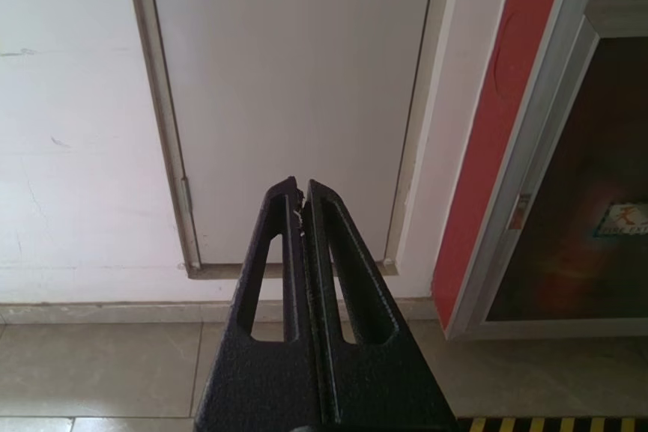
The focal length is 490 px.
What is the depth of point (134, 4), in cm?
87.2
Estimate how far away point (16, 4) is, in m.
0.877
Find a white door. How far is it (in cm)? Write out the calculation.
Pixel: (286, 91)
Opposite edges: (173, 102), (409, 102)
Apparent size = 409 - 173 = 236 px
True size ≈ 49.4 cm
Distance = focal length × true size / apparent size = 490 × 49.4 / 236 = 102.6 cm
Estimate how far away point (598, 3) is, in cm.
66.6
